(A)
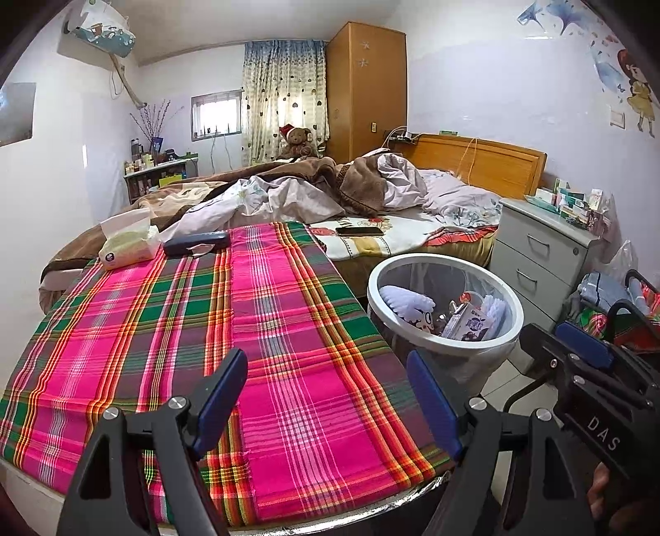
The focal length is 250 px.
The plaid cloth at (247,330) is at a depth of 273 millimeters.
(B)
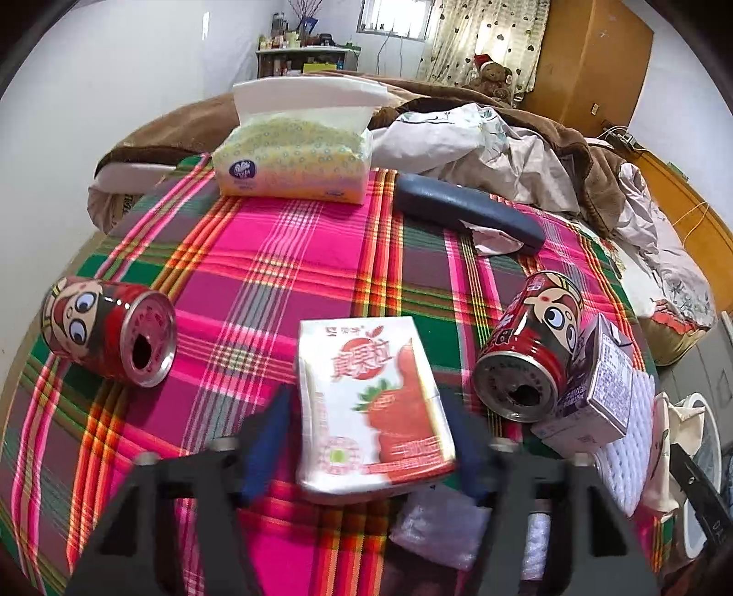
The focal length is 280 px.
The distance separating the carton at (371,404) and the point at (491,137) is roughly 607 millimeters.
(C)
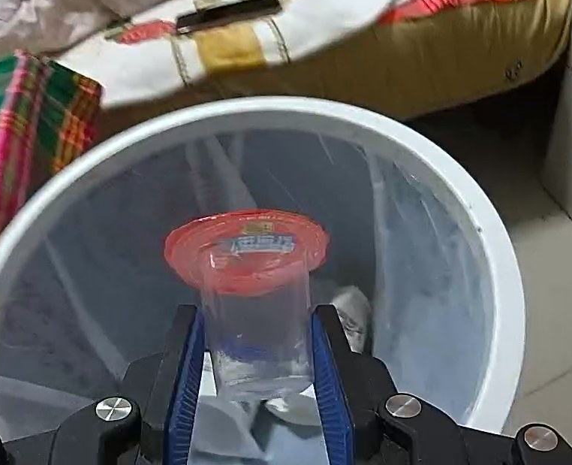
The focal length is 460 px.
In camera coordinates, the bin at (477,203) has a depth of 175 millimeters.
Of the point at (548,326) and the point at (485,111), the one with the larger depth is the point at (485,111).
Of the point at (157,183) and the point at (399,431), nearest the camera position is the point at (399,431).
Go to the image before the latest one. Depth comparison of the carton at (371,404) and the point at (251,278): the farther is the point at (251,278).
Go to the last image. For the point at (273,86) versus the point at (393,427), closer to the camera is the point at (393,427).
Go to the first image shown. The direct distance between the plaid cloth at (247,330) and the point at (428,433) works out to 211 millimeters.
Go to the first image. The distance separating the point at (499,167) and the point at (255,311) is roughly 1371 millimeters.
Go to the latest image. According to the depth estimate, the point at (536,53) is 599 millimeters from the camera.
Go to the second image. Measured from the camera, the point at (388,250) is 201 millimeters away.
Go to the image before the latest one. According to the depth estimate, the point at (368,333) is 114 millimeters from the camera.
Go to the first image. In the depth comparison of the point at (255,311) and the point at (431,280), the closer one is the point at (255,311).
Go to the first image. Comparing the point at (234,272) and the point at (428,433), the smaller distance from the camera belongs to the point at (428,433).
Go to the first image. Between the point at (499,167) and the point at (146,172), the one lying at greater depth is the point at (146,172).
